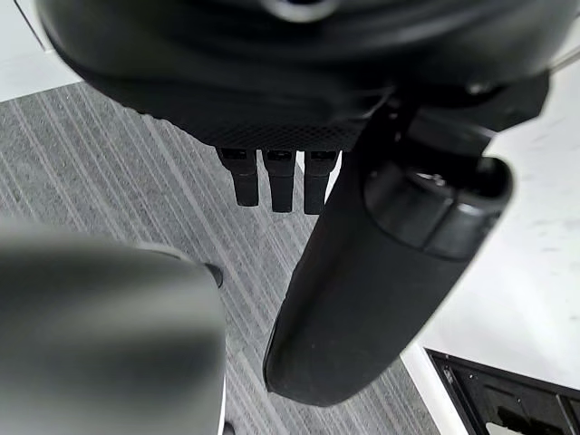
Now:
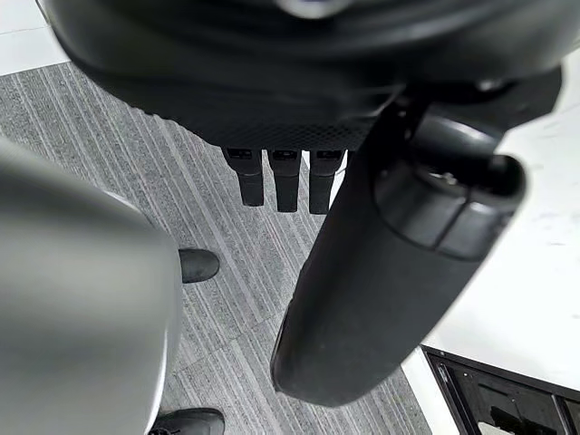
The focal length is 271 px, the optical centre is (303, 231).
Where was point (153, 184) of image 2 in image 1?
[154, 202]
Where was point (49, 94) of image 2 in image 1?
[48, 118]
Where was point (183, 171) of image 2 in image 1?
[183, 188]
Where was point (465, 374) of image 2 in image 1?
[470, 376]
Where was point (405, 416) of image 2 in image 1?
[413, 418]
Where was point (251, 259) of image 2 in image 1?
[254, 271]
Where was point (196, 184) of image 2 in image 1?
[196, 199]
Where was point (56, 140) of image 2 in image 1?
[57, 163]
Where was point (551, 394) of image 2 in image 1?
[555, 394]
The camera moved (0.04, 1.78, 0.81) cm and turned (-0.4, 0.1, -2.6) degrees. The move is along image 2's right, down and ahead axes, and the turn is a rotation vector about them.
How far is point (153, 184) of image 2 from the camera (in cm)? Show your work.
In image 1: (154, 202)
Lens distortion: small
Without the rotation = (154, 202) rotated by (0.4, -0.1, 2.6) degrees = (155, 193)
Shift in y = 193 − 184 = 9 px, too small to triangulate
Estimated depth ≈ 58.3 cm
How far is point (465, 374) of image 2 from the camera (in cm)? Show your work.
In image 1: (470, 376)
Lens distortion: small
Without the rotation = (470, 376) rotated by (0.4, -0.1, 2.6) degrees = (462, 381)
Shift in y = 381 − 374 = 7 px, too small to triangulate
Estimated depth ≈ 53.5 cm
